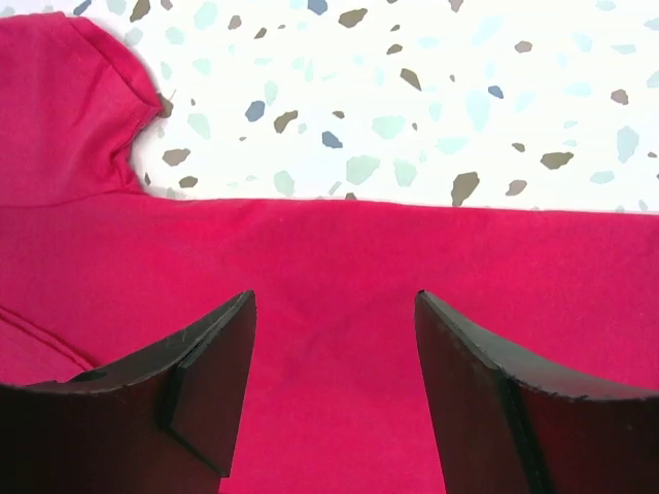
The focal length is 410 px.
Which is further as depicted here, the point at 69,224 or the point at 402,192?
the point at 69,224

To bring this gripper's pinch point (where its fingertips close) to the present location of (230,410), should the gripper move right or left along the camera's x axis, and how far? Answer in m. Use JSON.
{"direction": "left", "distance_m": 0.029}

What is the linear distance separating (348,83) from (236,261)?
0.462ft

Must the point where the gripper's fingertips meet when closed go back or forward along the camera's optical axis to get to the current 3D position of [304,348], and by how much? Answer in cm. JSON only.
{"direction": "forward", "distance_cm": 12.2}

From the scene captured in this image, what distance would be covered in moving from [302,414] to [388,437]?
0.059 m

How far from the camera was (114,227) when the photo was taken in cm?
28.9

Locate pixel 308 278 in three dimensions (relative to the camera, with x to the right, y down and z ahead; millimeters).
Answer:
(-20, 17, 270)

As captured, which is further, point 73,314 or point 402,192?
point 73,314

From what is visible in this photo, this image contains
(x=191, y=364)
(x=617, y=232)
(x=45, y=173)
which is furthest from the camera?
(x=45, y=173)

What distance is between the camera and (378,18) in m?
0.263

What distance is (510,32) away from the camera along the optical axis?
25.2cm

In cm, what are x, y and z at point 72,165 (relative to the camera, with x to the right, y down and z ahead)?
(-19.2, -6.4, 29.0)

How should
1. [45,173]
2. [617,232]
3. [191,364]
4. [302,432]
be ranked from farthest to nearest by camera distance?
1. [45,173]
2. [302,432]
3. [617,232]
4. [191,364]

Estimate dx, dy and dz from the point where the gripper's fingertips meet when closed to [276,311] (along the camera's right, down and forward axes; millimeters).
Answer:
(-40, 21, 124)

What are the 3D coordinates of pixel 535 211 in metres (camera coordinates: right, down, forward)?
(0.124, -0.026, 0.252)

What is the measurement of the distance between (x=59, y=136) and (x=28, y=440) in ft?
1.050

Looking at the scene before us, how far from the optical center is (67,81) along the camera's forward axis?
28.9cm

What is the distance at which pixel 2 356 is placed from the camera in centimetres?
30.1

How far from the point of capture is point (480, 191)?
258mm

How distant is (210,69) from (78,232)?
0.151m

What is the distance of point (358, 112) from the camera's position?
266mm

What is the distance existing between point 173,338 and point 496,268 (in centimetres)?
21.2

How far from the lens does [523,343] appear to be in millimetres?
255

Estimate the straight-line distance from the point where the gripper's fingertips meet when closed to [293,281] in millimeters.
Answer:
125

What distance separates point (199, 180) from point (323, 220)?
9.4cm

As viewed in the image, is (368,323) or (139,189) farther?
(139,189)

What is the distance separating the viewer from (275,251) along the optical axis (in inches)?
10.70
